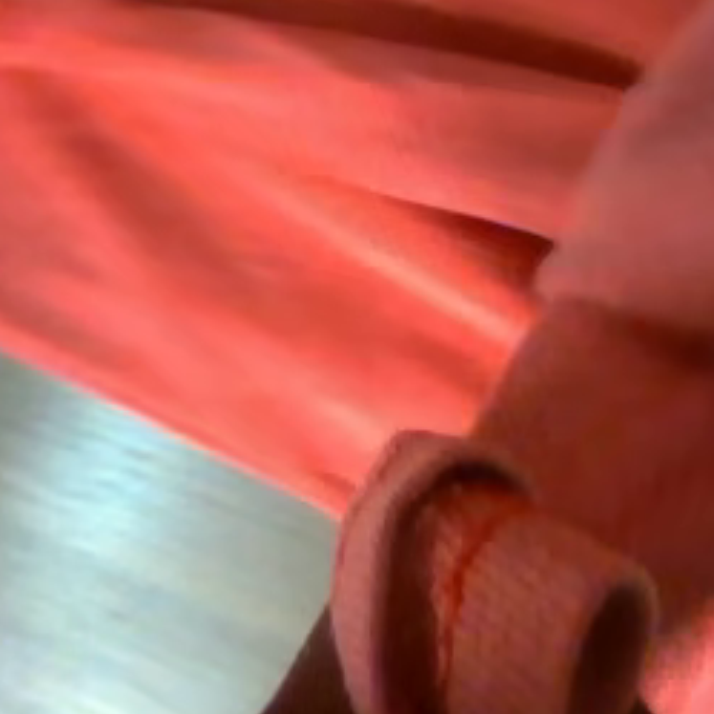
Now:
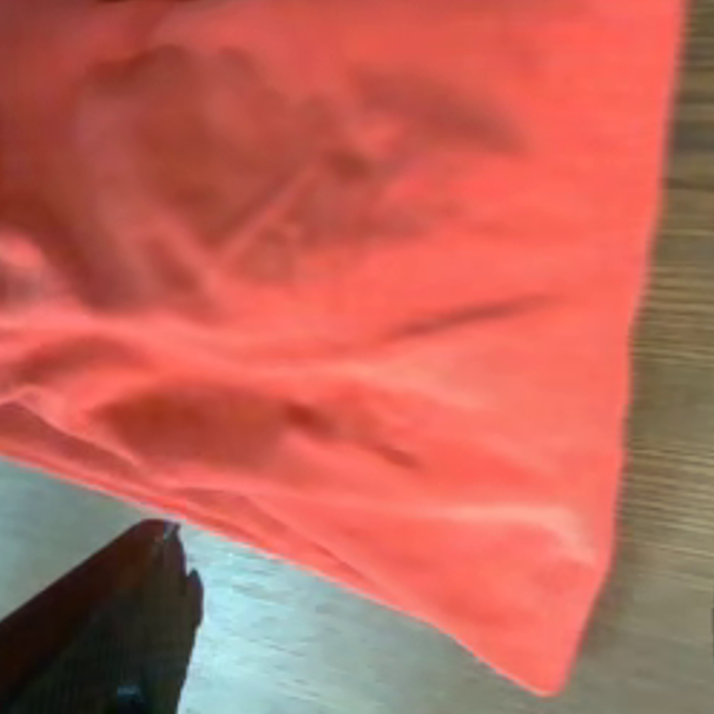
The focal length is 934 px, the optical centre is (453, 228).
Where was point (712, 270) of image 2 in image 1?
out of view
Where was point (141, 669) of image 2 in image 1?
on the gripper
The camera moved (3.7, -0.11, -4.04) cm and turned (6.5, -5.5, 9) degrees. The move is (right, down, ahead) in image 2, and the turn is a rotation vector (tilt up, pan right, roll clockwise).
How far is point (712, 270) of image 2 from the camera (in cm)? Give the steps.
Same point in image 1: out of view, so can't triangulate
Depth ≈ 22.5 cm
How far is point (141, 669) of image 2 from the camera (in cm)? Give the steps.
Same point in image 1: it moves with the camera, so can't triangulate
Depth ≈ 8.2 cm
